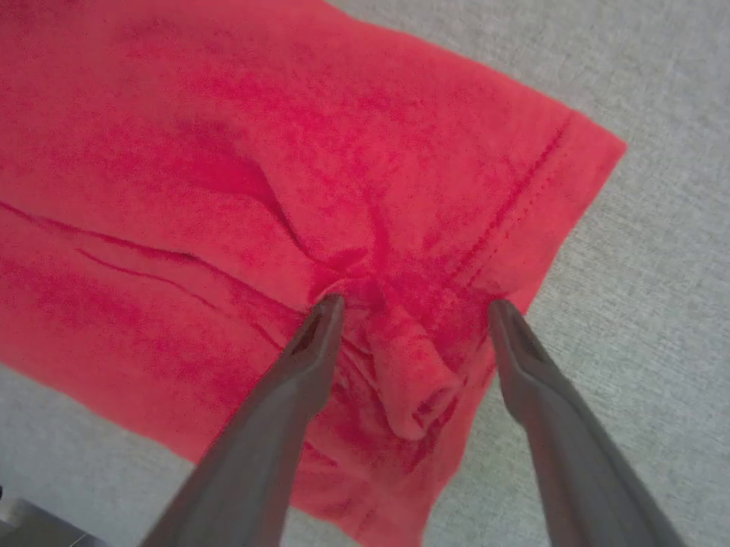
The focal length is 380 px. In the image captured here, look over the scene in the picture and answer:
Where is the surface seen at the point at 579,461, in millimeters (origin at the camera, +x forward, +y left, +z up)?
(60, -36, -32)

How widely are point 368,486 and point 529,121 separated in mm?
115

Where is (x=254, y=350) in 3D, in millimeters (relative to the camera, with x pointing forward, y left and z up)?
(116, 33, -23)

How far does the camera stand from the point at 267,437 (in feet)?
0.22

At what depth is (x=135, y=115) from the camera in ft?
0.38

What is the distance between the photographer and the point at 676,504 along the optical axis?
109 millimetres

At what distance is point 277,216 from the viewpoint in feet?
0.36

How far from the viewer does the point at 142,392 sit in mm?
120

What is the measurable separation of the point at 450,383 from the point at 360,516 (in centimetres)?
5.1

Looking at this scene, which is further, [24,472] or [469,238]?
[24,472]

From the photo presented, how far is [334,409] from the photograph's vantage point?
111 millimetres

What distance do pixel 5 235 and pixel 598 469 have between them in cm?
17.0

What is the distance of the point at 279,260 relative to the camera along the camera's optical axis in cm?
10.8

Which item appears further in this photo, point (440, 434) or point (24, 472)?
point (24, 472)

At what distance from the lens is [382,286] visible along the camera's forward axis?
10.8 centimetres

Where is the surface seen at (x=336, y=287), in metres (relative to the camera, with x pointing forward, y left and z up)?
(0.107, 0.008, -0.004)

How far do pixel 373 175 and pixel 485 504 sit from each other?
10.8cm

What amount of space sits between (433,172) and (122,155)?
9.2 centimetres

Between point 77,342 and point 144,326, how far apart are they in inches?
0.87

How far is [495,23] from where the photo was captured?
0.11m

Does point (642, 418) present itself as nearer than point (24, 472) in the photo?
Yes
